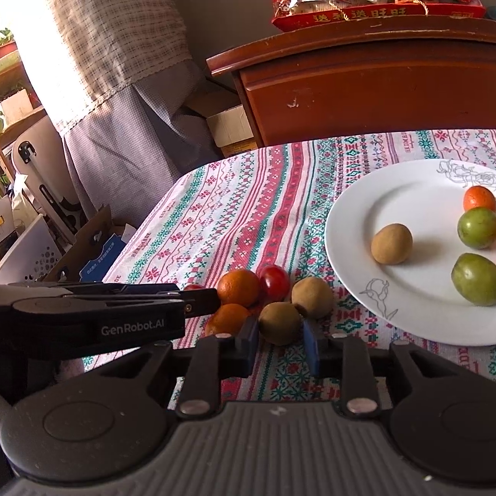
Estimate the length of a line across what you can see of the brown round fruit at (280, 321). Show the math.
True size ≈ 2.6 cm
Edges: (279, 302), (282, 345)
Size in the image = √((282 − 279)² + (345 − 302)²) = 43 px
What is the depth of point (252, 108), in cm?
36.6
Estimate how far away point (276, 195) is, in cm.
30.9
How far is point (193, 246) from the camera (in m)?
0.286
